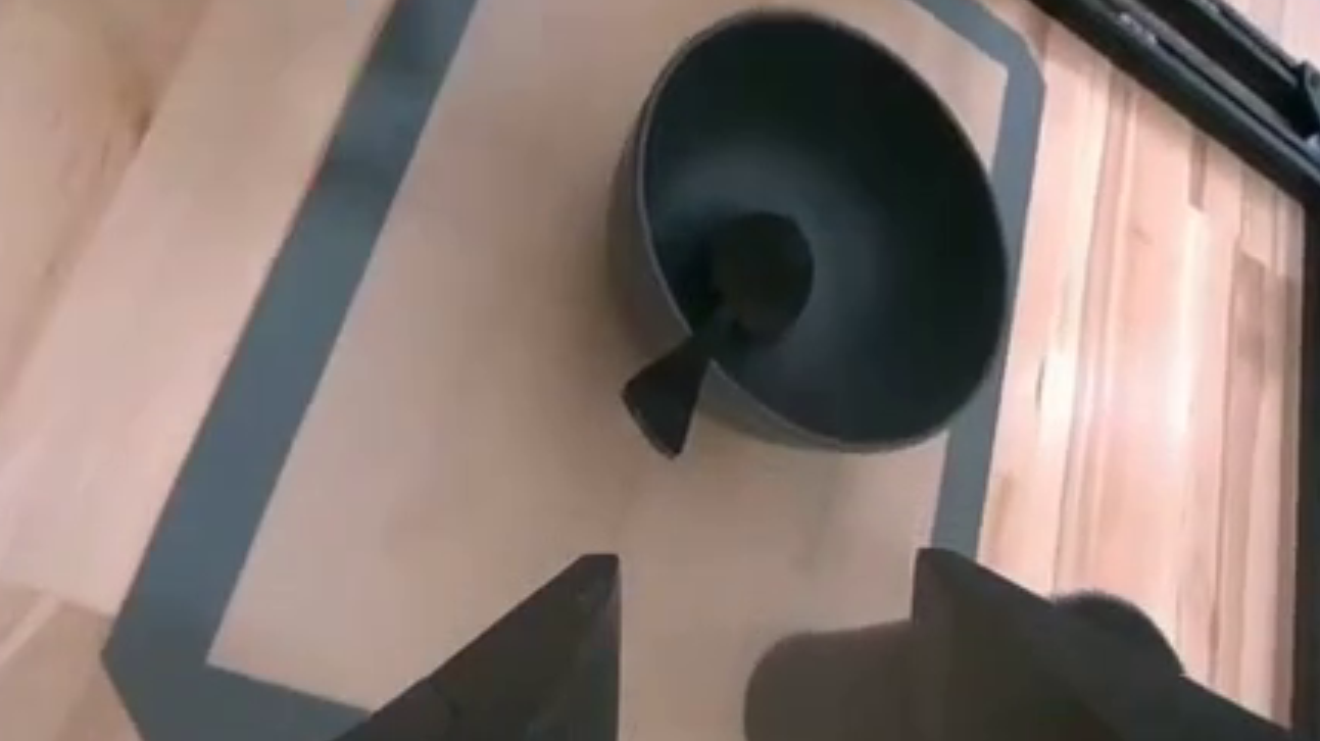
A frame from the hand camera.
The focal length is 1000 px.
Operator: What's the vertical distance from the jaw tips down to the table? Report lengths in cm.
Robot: about 22.0 cm
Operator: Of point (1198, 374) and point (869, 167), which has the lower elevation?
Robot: point (1198, 374)
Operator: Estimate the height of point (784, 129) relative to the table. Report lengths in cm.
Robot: about 3.3 cm
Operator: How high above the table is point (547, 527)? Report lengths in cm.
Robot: about 0.0 cm
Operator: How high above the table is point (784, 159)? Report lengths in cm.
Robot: about 2.5 cm
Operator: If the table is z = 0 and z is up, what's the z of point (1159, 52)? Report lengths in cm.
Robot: about 1.6 cm
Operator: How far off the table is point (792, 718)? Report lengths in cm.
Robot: about 3.1 cm
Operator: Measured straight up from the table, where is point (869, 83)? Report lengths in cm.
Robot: about 6.3 cm
